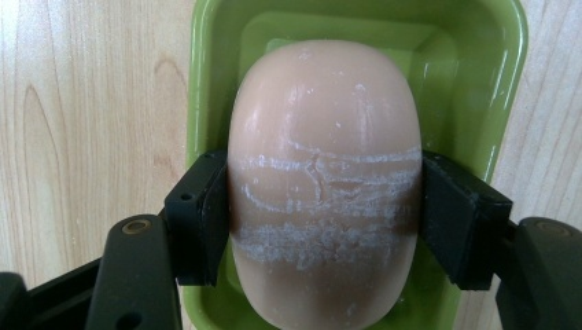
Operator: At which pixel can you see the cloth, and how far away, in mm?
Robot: cloth not visible
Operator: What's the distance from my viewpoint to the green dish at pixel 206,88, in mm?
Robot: 87 millimetres
